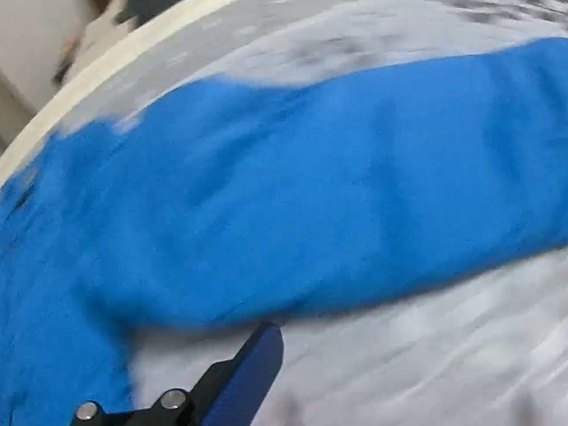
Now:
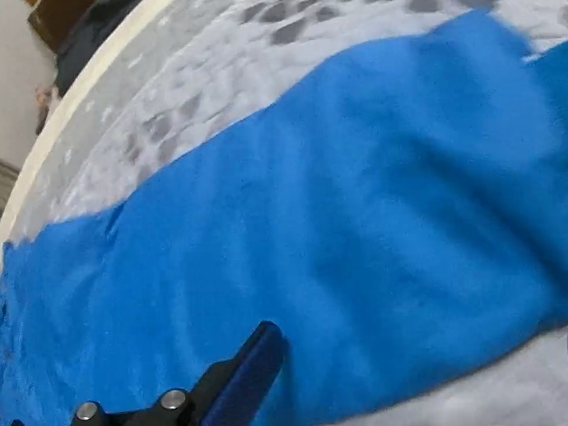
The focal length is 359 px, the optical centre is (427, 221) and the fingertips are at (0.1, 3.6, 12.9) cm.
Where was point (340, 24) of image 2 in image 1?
[523, 24]
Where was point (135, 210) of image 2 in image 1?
[333, 92]
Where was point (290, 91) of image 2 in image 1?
[505, 49]
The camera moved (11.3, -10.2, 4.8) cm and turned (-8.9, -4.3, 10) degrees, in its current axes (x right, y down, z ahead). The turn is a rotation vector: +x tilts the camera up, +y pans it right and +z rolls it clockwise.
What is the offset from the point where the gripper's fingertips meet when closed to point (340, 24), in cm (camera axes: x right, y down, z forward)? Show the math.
In image 1: (523, 24)
Lens distortion: too large to triangulate
Depth ≈ 17.6 cm
Right of the camera ≈ -4.9 cm
Down from the camera ≈ -11.2 cm
From the fingertips = (right, down, depth) - fingertips = (-4.9, -11.2, 17.6) - (0.1, 3.6, 12.9) = (-5.0, -14.8, 4.7) cm
Would the fingertips close on that exact spot? no
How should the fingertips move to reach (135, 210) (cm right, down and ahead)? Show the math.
In image 1: (333, 92)
Lens distortion: too large to triangulate
Depth ≈ 15.8 cm
Right of the camera ≈ -17.1 cm
Down from the camera ≈ -0.7 cm
From the fingertips = (right, down, depth) - fingertips = (-17.1, -0.7, 15.8) - (0.1, 3.6, 12.9) = (-17.2, -4.3, 2.9) cm
Would the fingertips close on that exact spot? no
